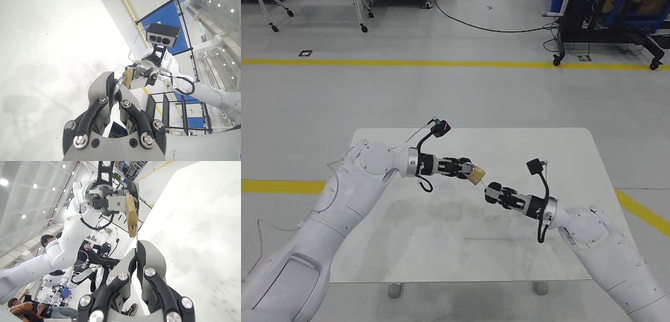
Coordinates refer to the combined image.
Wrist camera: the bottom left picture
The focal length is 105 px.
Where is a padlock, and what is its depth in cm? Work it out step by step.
Pixel: (130, 211)
Opposite edges: (127, 194), (134, 236)
Span in pixels = √((134 − 127)² + (236 − 194)²) = 43 px
Physical span ≈ 5.7 cm
Distance = focal length × physical span ÷ span in pixels = 105 × 5.7 ÷ 43 = 13.9 cm
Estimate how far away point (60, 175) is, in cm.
484.6
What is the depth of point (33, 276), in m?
0.42
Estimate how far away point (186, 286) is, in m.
0.26
